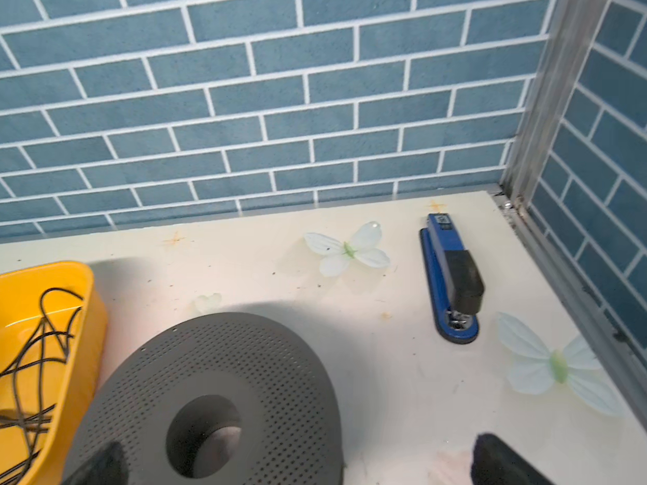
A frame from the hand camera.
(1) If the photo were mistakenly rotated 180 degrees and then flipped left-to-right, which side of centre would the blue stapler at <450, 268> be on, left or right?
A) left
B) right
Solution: B) right
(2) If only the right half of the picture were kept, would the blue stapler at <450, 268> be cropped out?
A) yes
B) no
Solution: B) no
